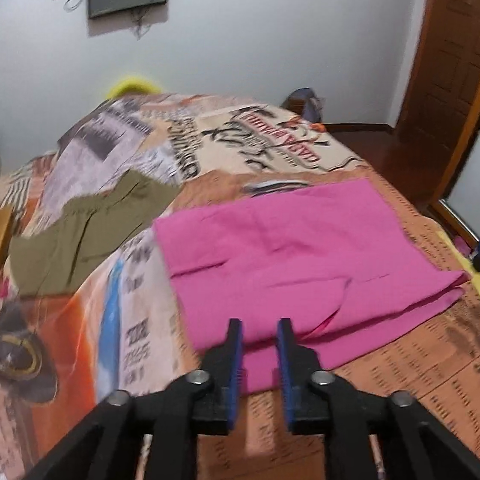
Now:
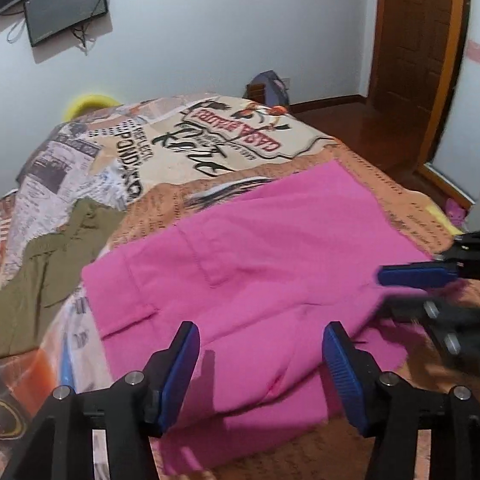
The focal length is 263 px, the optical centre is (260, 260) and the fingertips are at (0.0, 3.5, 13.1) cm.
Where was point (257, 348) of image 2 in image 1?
[311, 297]
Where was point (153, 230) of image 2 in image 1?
[211, 206]
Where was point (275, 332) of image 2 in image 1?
[324, 289]
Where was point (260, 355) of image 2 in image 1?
[310, 304]
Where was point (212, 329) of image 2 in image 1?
[272, 281]
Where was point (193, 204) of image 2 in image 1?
[246, 191]
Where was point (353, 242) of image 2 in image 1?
[377, 243]
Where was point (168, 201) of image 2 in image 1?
[224, 185]
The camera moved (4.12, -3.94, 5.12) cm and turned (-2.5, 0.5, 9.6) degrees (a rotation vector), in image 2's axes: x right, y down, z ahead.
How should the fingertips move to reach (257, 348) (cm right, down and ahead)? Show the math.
Same point in image 1: (311, 297)
Lens distortion: small
Without the rotation = (311, 297) rotated by (2.5, -0.5, -9.6) degrees = (313, 277)
Disparity in y = 277 - 348 = -71 px
Pixels from centre = 277 - 260 = 17 px
Depth = (focal length * move down - pixels from centre * move ahead) / disparity = (263 * (-3.94) - 17 * 5.12) / (-71) = (-1036.22 - 87.04) / (-71) = -1123.26 / (-71) = 15.8 cm
Right of the camera ~ -0.2 cm
Down from the camera ~ 5.6 cm
From the fingertips = (right, down, depth) - fingertips = (-0.2, 5.6, 15.8) - (0.0, 3.5, 13.1) = (-0.2, 2.1, 2.7) cm
If I closed now, would that point be between the fingertips? no
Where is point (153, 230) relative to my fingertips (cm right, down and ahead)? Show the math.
Same point in image 1: (211, 206)
Lens distortion: too large to triangulate
Estimated depth ~ 27.6 cm
Right of the camera ~ -12.0 cm
Down from the camera ~ -3.3 cm
From the fingertips = (right, down, depth) - fingertips = (-12.0, -3.3, 27.6) - (0.0, 3.5, 13.1) = (-12.0, -6.8, 14.5) cm
If I closed now, would that point be between the fingertips? no
